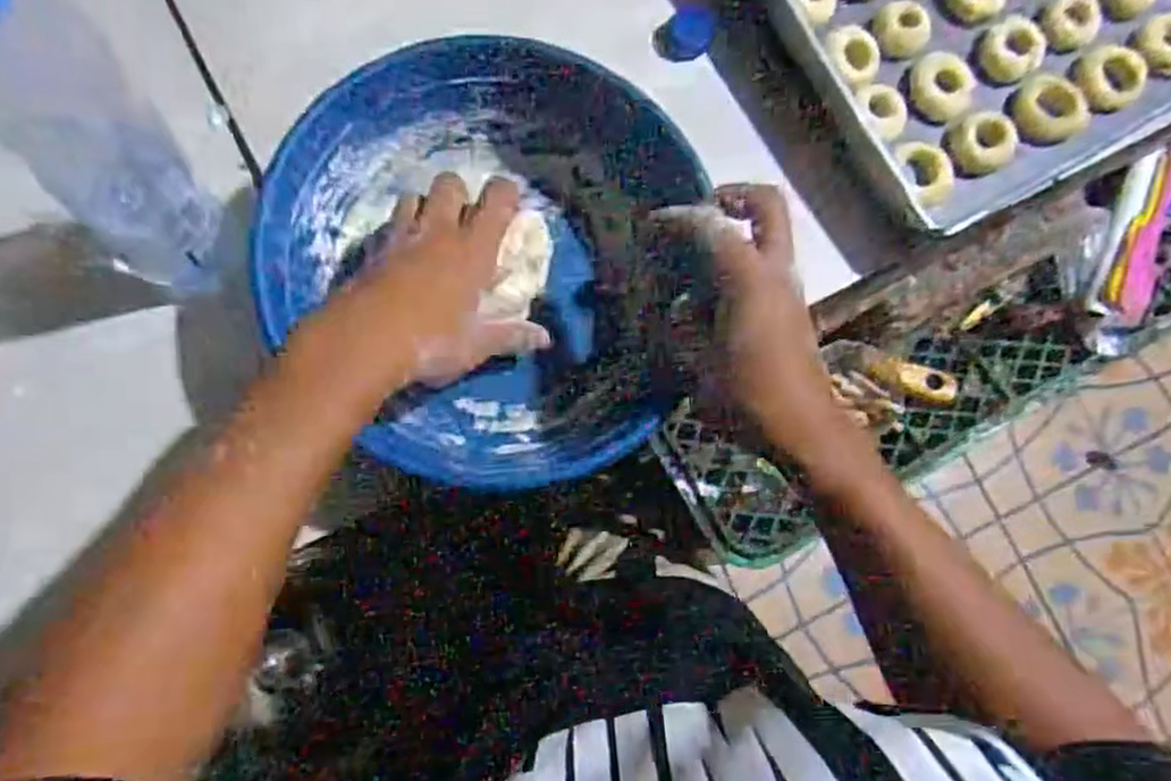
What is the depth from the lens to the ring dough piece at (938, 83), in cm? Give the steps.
Edge pixels: (942, 51), (942, 124)
Physical span across the line of sight: about 5.2 cm
Span in pixels = 124 - 51 = 73 px
Focal length: about 820 px
Depth = focal length * physical span / span in pixels = 820 * 5.2 / 73 = 58.4 cm
